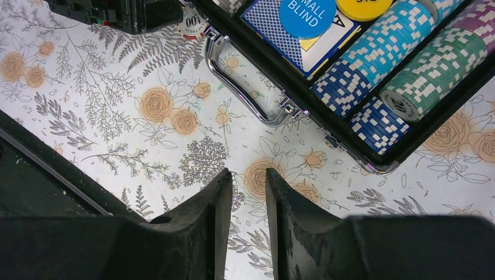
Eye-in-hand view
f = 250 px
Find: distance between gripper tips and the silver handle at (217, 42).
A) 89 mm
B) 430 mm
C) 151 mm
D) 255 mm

C

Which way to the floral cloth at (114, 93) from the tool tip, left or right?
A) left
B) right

A

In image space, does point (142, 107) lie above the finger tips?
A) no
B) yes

B

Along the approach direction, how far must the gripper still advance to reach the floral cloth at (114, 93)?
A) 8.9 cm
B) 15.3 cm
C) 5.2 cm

B

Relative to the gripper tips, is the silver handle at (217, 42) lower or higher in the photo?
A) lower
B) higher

B

